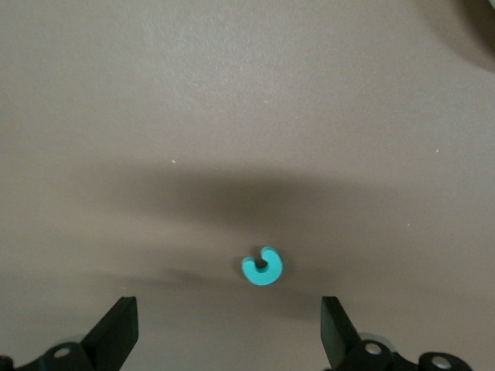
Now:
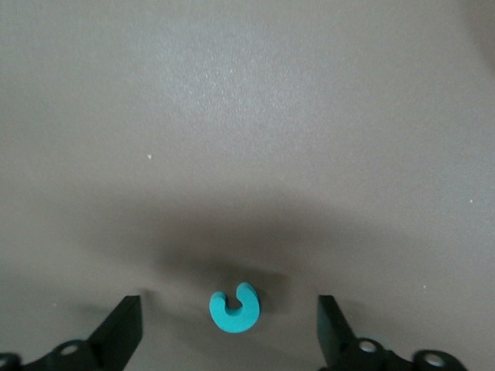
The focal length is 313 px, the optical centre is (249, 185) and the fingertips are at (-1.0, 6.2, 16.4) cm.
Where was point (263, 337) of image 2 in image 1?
[288, 284]
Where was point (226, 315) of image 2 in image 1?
[256, 273]
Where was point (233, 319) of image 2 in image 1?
[261, 274]
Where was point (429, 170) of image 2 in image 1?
[400, 132]
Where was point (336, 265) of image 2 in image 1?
[336, 220]
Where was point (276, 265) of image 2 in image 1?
[289, 227]
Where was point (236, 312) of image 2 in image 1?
[263, 269]
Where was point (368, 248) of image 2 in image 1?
[359, 202]
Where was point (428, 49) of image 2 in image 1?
[388, 34]
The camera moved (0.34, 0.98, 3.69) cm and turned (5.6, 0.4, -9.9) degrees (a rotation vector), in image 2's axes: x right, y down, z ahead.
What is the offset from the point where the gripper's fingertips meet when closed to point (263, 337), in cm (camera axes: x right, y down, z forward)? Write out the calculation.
In image 1: (288, 284)
Lens distortion: small, but the shift is too small to rely on once the turn is undone
Depth by eye ≈ 16.2 cm
Right of the camera = (x − centre x) × depth ÷ focal length = (263 − 249) × 16.2 ÷ 313 = 0.7 cm
Down from the camera = (y − centre y) × depth ÷ focal length = (337 − 185) × 16.2 ÷ 313 = 7.9 cm
Offset = (right, down, depth) − fingertips = (0.7, 7.9, 16.2) − (-1.0, 6.2, 16.4) = (1.7, 1.7, -0.2) cm
Between the fingers? maybe
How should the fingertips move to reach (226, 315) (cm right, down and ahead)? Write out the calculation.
In image 1: (256, 273)
Lens distortion: small, but the shift is too small to rely on once the turn is undone
Depth by eye ≈ 15.3 cm
Right of the camera = (x − centre x) × depth ÷ focal length = (226 − 249) × 15.3 ÷ 313 = -1.1 cm
Down from the camera = (y − centre y) × depth ÷ focal length = (315 − 185) × 15.3 ÷ 313 = 6.4 cm
Offset = (right, down, depth) − fingertips = (-1.1, 6.4, 15.3) − (-1.0, 6.2, 16.4) = (-0.1, 0.2, -1.1) cm
Between the fingers? yes
